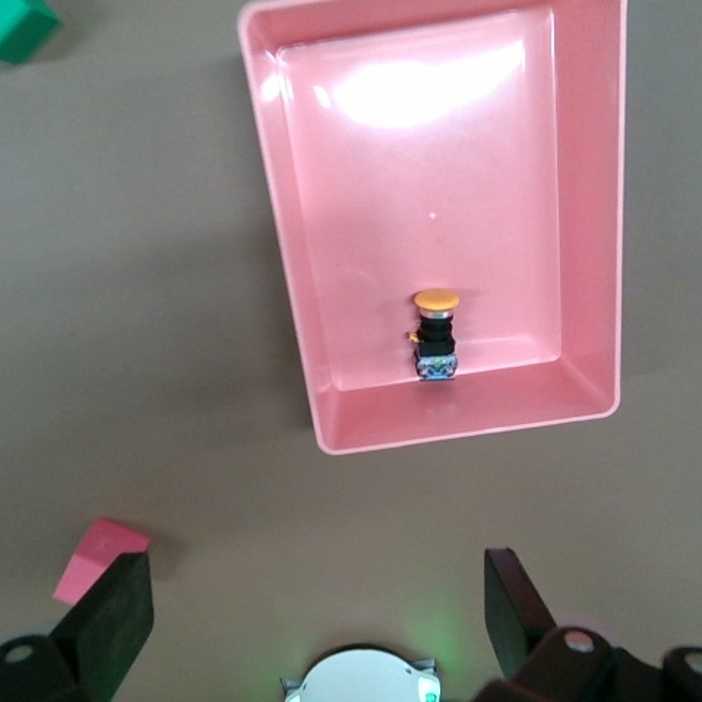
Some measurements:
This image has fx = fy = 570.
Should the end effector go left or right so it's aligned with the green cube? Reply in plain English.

Left, no doubt.

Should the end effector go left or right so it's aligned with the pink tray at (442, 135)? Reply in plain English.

Right, no doubt.

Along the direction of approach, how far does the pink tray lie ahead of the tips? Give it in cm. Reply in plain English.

Close to 32.7 centimeters.

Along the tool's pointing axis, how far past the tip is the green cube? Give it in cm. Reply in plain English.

26.1 centimeters along the approach axis.

